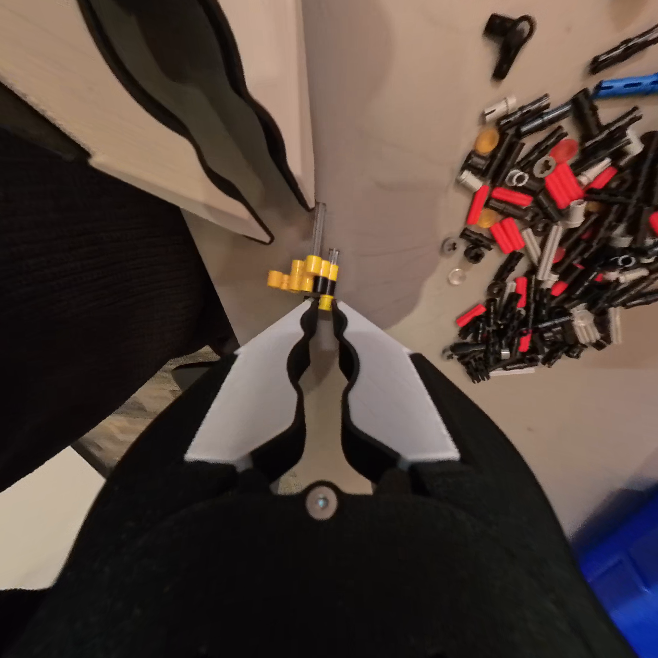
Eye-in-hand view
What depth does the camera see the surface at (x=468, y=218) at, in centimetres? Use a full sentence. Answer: The camera is separated from the surface at (x=468, y=218) by 12.6 centimetres.
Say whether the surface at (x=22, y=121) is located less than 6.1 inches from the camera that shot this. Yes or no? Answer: yes
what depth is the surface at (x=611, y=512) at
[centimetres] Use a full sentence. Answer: The distance between the lens and the surface at (x=611, y=512) is 21.6 centimetres.
